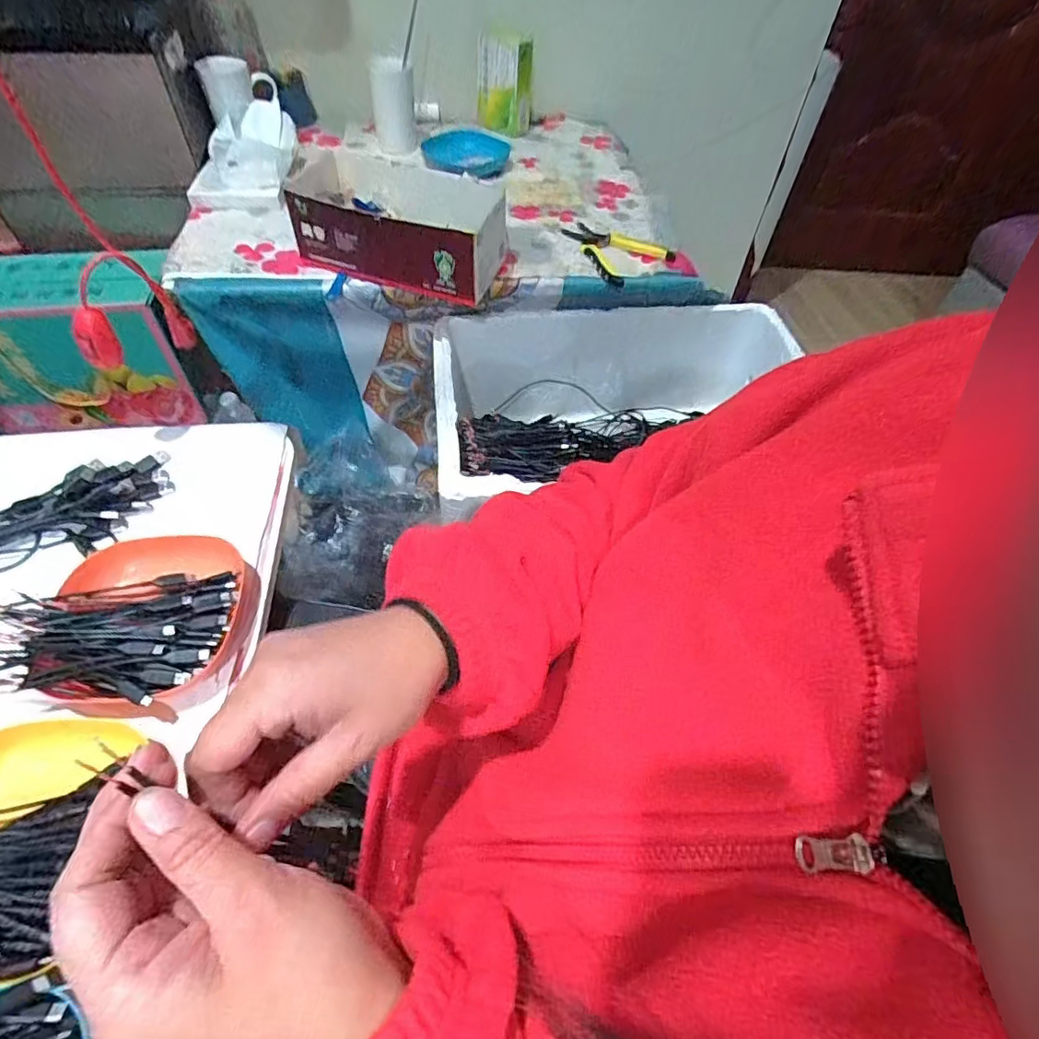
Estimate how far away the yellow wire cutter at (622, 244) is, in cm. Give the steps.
Edge pixels: (560, 229), (674, 261)
Real span parallel to the image plane ≈ 17.2 cm
Span in pixels = √((674 - 560)² + (261 - 229)²) = 118 px
Focal length ≈ 550 px
Depth = focal length × real span / span in pixels = 550 × 17.2 / 118 = 80.2 cm
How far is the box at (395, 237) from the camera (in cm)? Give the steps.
Edge pixels: (283, 194), (507, 252)
Real span parallel to the image plane ≈ 30.4 cm
Span in pixels = √((507 - 283)² + (252 - 194)²) = 231 px
Depth = focal length × real span / span in pixels = 550 × 30.4 / 231 = 72.4 cm
